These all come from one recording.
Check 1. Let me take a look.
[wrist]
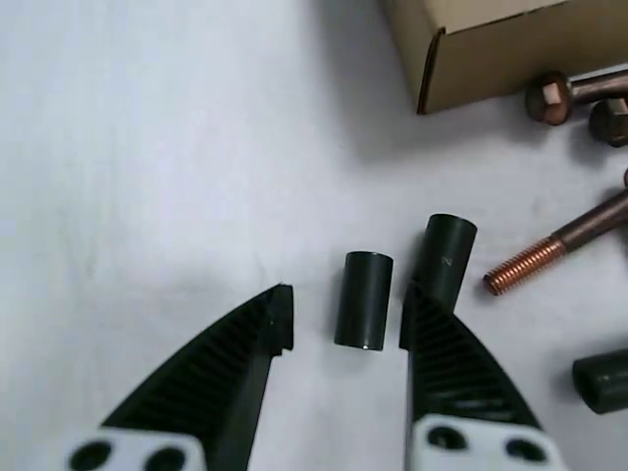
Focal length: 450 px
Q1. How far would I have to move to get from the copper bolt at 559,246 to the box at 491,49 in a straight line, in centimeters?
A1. 7.2

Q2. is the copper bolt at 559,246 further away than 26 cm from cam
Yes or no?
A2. No

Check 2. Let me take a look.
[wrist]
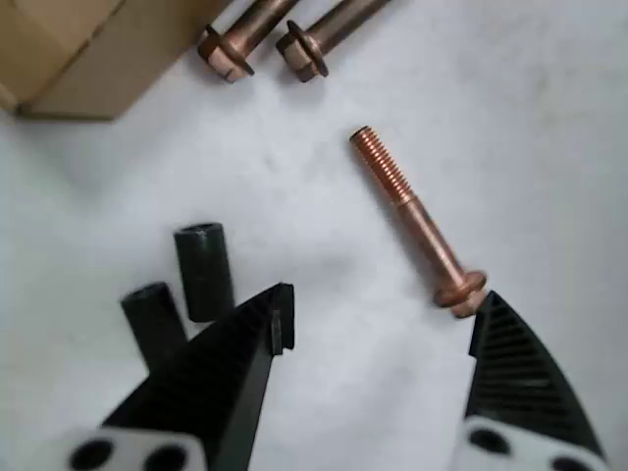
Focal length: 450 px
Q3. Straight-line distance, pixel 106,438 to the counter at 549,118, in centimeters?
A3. 15.2

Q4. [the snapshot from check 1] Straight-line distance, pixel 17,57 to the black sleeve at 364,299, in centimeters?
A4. 19.9

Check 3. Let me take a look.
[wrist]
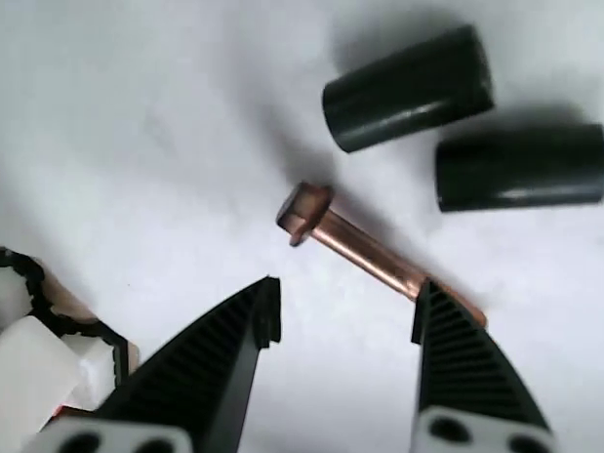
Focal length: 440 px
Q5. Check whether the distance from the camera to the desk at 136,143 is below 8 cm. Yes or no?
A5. No

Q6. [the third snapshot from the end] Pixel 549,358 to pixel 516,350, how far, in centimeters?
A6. 1.1

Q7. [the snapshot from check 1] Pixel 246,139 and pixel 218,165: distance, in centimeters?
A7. 1.6

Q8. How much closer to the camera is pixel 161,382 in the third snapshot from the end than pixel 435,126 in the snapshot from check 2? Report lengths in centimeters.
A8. 6.0

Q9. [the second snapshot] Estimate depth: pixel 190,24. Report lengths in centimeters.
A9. 13.7

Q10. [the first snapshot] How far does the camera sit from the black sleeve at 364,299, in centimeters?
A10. 15.4

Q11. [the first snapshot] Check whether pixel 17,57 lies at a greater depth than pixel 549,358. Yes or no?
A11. Yes

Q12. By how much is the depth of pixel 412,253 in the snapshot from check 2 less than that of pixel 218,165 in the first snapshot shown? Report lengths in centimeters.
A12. 2.7

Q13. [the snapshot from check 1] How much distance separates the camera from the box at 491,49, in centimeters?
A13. 15.1

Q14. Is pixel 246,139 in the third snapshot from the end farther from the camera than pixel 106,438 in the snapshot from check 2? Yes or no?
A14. Yes

